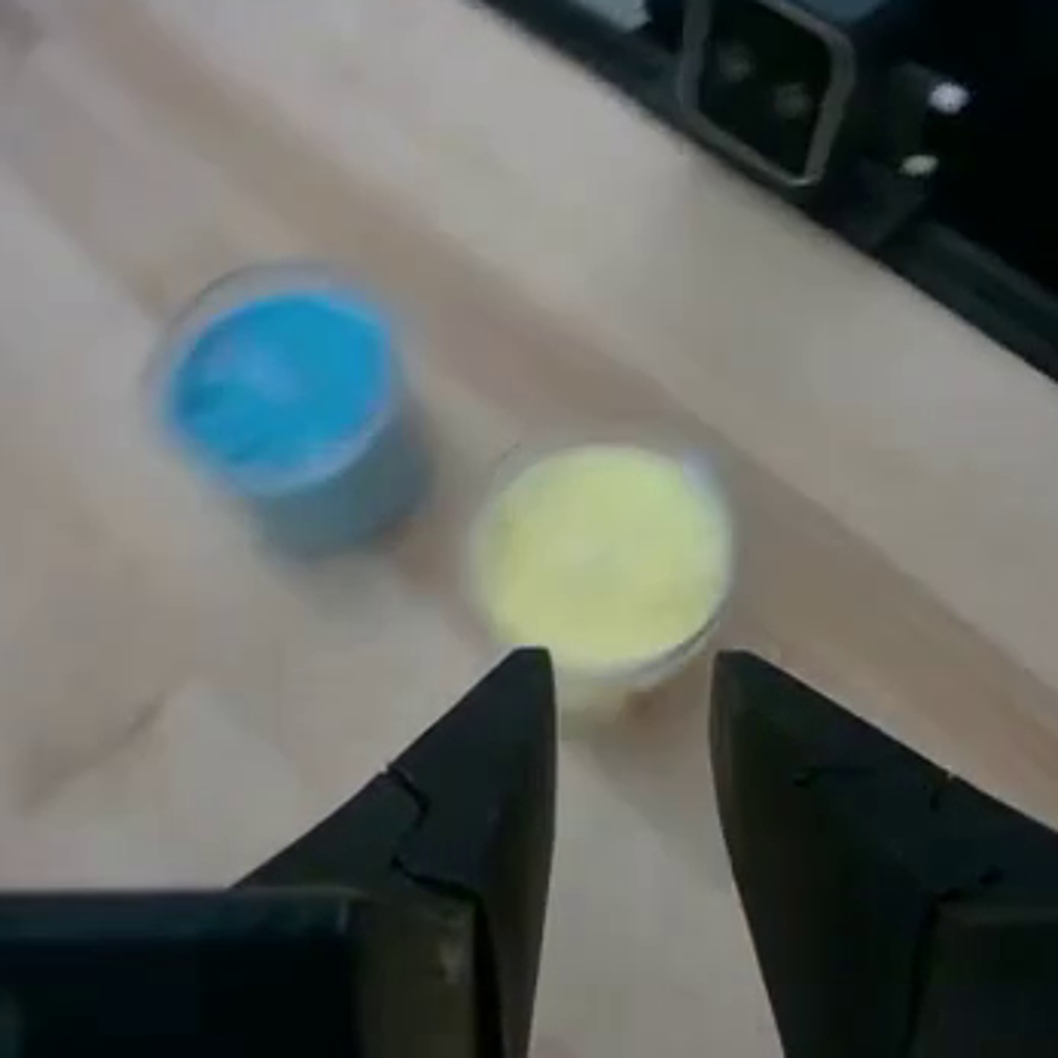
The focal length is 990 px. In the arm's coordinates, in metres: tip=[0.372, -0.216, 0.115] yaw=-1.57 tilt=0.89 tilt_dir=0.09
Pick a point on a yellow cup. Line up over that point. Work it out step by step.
Yellow cup: at (602, 556)
Where the gripper would land: (649, 871)
Gap right in the picture ≈ -0.006 m
Gap up in the picture ≈ 0.048 m
Picture right, in the arm's axes = (cos(yaw), sin(yaw)) = (cos(-1.57), sin(-1.57)) = (0.001, -1.000)
Picture up, in the arm's axes = (-sin(yaw), cos(yaw)) = (1.000, 0.001)
Move = gap right × picture right + gap up × picture up = -0.006 × (0.001, -1.000) + 0.048 × (1.000, 0.001) = (0.048, 0.006) m
Target = tip + move = (0.372, -0.216) + (0.048, 0.006) = (0.420, -0.210) m
Distance to move = √(0.048² + 0.006²) = 0.048 m
Lined up before moving (within 0.02 m)? 0.048 ≥ 0.02, so no
